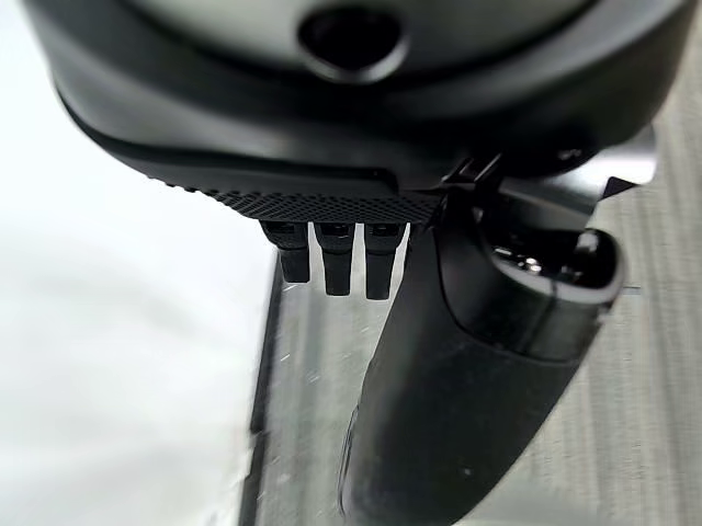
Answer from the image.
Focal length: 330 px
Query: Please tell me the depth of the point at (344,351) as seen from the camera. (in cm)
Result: 59.6cm
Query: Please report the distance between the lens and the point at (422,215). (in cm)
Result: 7.5cm
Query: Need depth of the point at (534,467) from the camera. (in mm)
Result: 536mm
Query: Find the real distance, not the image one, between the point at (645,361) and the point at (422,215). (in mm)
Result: 713mm
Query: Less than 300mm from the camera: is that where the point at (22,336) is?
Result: yep
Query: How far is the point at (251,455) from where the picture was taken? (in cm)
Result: 54.4cm
